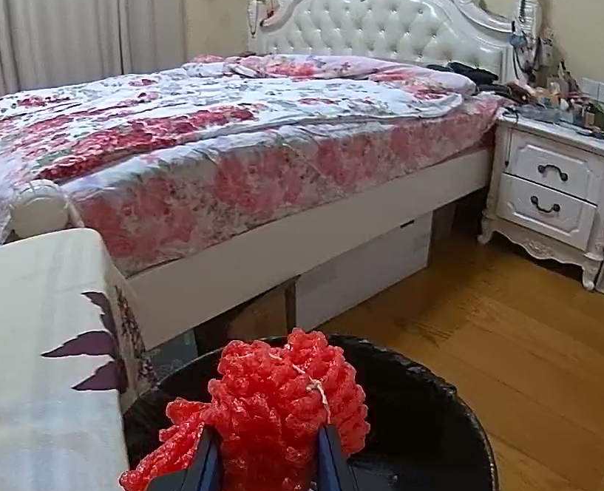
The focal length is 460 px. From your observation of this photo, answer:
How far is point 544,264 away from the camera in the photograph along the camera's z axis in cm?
171.5

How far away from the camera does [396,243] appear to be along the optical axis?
4.835ft

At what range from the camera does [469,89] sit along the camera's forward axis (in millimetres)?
1564

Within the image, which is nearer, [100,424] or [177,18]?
[100,424]

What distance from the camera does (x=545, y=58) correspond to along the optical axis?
1.733 metres

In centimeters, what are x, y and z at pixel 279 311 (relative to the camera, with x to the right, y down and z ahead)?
(-6.0, 17.3, 119.1)

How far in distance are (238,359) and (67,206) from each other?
2.055 feet

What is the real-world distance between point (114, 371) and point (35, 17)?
3046 mm

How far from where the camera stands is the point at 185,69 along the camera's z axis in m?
2.387

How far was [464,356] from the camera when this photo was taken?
4.009 feet

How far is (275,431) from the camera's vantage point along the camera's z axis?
10.4 centimetres

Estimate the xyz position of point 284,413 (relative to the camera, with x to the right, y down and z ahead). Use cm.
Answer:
(-0.4, 4.2, 10.9)

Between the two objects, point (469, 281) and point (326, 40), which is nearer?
point (469, 281)

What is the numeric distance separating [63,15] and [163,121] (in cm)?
239.8

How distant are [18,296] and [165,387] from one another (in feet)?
0.500

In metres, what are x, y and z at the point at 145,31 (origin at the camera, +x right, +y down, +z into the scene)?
(-1.084, -1.600, 2.929)

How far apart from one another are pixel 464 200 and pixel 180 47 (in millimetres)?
2426

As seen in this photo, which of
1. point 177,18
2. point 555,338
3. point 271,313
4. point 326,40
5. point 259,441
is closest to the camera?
point 259,441

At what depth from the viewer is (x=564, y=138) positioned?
1.447 m

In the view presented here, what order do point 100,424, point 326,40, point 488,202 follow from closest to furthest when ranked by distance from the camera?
point 100,424 < point 488,202 < point 326,40

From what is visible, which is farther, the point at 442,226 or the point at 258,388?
the point at 442,226

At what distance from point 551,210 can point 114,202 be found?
1.534m

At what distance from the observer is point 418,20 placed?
2084 millimetres
